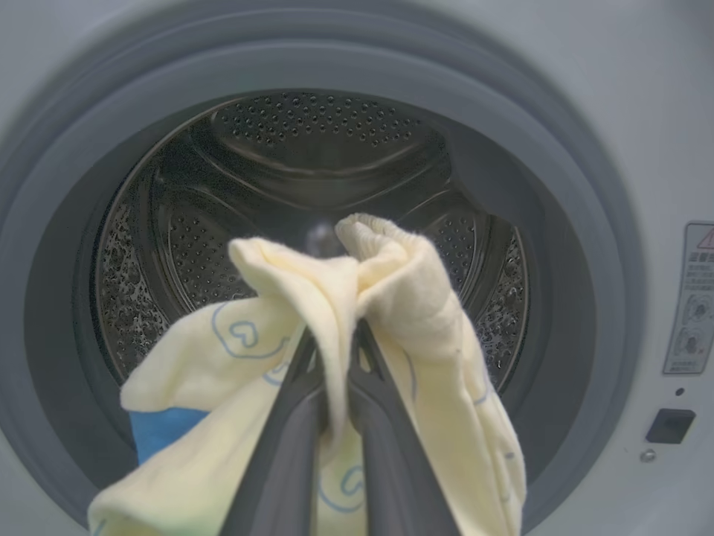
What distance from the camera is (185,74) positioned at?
12.0 cm

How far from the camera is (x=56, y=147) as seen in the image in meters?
0.13

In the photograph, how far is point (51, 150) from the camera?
0.13 m

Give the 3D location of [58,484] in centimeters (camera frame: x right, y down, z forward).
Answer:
(-16.8, 12.3, 18.9)

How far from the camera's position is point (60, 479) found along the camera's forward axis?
18.9 cm

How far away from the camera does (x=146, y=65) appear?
4.66 inches

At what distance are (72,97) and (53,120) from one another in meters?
0.01

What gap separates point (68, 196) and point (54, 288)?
0.07m

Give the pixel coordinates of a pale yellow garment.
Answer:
(406, 298)

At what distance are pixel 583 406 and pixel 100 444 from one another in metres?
0.28

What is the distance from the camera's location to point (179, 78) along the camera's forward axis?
0.12 m

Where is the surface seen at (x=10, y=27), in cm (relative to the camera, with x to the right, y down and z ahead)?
(-12.1, -8.4, 11.0)

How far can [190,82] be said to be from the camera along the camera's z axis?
0.12 meters

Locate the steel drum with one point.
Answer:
(317,164)

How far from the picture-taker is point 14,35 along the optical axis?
111 millimetres

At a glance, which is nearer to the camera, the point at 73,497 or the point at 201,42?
the point at 201,42

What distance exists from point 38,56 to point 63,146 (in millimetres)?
31
